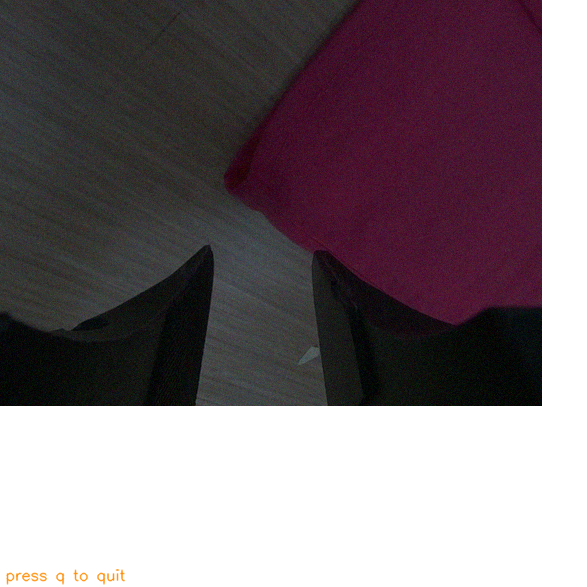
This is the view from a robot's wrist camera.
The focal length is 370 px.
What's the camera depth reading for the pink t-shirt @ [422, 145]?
~189 mm

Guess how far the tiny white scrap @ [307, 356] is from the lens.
~225 mm

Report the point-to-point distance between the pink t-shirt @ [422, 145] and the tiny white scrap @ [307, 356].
~141 mm

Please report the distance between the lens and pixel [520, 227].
~229 mm

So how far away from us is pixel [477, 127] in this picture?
~194 mm

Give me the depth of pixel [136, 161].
~157 mm

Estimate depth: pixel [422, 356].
~47 mm

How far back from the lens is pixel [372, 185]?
~190 mm

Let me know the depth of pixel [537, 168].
~215 mm

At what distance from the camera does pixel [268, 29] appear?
~151 mm

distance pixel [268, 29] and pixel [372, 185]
~91 mm

